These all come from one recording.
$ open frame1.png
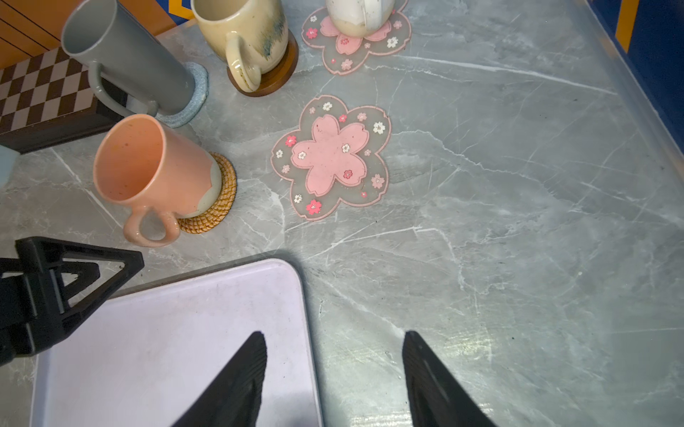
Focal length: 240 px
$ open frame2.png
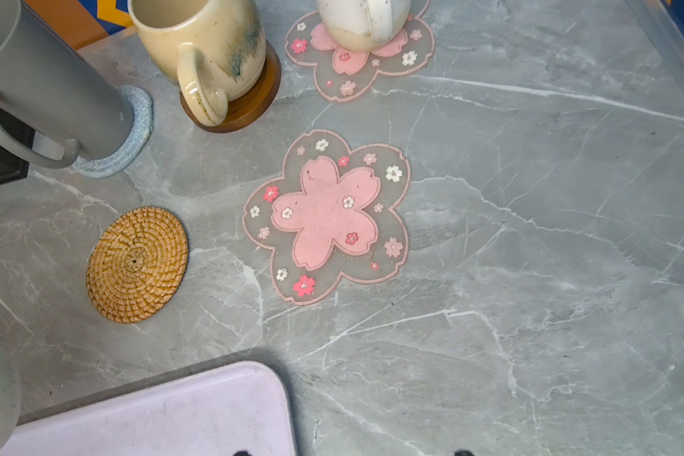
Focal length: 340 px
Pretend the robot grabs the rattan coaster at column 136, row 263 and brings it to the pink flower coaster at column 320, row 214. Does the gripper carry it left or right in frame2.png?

right

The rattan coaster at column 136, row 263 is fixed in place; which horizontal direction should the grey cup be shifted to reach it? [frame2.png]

right

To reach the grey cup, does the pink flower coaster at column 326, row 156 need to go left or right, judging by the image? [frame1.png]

left

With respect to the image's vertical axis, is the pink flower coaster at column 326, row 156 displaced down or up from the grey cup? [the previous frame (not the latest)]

down

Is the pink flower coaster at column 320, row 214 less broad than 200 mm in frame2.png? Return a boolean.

True

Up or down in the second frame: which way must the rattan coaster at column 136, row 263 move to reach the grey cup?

up

